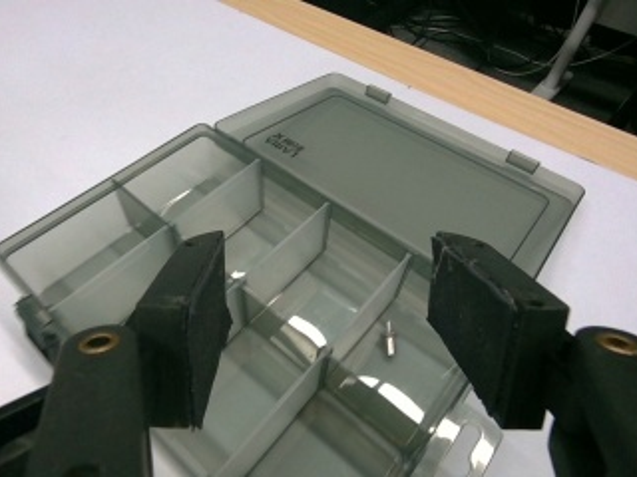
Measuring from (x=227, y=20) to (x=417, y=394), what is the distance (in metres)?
0.388

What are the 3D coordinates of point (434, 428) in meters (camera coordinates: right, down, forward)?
(0.042, 0.069, 0.160)

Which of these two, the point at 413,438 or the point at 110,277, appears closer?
the point at 413,438

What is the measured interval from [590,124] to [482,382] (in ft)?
1.288

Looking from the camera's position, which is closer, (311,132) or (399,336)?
(399,336)

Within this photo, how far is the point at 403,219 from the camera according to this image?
267mm

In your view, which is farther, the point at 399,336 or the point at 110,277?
the point at 399,336

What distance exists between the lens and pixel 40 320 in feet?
0.575

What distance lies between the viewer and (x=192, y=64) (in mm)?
370

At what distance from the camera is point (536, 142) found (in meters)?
0.328

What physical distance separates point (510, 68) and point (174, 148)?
172.7cm

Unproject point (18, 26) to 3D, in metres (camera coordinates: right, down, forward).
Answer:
(-0.286, -0.203, 0.393)

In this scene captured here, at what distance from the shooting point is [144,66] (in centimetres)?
36.4

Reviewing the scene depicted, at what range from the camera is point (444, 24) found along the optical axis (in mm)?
1841

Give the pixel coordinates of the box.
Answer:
(170,213)

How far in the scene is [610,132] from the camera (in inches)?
15.15

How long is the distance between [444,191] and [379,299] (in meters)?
0.118

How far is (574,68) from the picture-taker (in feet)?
5.504
